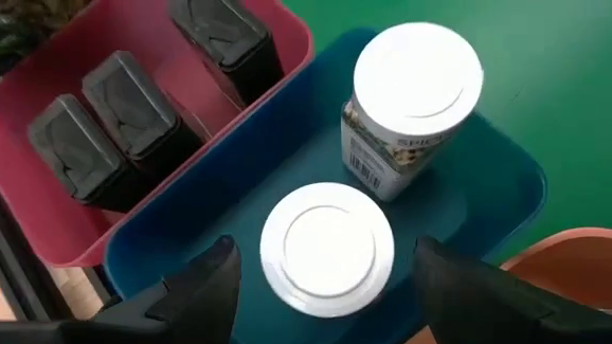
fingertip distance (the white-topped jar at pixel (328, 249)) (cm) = 0.8
